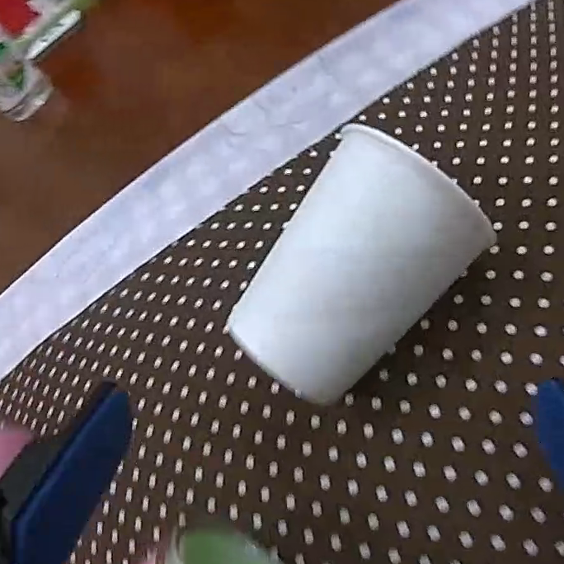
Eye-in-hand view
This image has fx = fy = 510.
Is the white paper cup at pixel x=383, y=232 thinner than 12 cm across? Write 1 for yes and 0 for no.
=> 1
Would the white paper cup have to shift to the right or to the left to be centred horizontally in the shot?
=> Left
